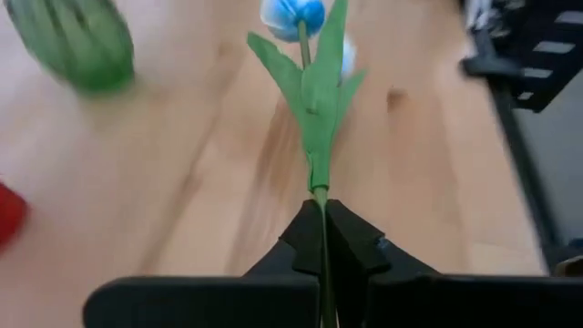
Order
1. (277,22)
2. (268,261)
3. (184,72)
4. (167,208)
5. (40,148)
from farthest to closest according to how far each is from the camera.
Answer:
(184,72) > (40,148) > (167,208) > (277,22) > (268,261)

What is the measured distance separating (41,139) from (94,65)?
7.1cm

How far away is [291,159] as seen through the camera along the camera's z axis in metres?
0.22

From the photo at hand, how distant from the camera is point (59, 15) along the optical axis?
0.21 m

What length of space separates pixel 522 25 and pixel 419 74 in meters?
0.28

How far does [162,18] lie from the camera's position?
1.123 ft

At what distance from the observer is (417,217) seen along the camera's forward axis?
7.55 inches

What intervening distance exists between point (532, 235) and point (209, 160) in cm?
22.0

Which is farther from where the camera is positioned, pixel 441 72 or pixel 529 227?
pixel 441 72

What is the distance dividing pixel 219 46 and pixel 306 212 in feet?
0.89

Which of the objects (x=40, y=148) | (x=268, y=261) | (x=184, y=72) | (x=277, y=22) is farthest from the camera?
(x=184, y=72)

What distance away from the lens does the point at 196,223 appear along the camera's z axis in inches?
7.32

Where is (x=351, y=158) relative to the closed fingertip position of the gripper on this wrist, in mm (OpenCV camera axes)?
(32, -25, 110)

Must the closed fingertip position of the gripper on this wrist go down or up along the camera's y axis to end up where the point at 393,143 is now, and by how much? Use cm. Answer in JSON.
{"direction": "up", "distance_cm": 3.7}

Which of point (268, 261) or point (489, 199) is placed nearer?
point (268, 261)

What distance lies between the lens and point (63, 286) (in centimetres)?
16.1

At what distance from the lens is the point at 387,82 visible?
10.90 inches

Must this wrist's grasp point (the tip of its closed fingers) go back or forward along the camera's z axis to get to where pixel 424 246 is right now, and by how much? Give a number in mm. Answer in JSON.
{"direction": "forward", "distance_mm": 70}

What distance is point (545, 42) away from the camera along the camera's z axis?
431 mm

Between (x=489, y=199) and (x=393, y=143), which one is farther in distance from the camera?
(x=393, y=143)

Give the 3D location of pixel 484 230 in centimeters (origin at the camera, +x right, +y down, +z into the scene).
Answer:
(12.2, 4.0, 18.7)

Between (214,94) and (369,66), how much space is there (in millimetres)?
152

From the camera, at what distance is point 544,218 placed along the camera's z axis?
192 mm

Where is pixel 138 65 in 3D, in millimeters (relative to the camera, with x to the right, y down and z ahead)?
(-151, -100, 286)

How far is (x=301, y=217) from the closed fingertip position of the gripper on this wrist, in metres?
0.02

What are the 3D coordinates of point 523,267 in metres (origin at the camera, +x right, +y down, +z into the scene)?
(0.136, 0.060, 0.173)

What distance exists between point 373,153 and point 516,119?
135mm
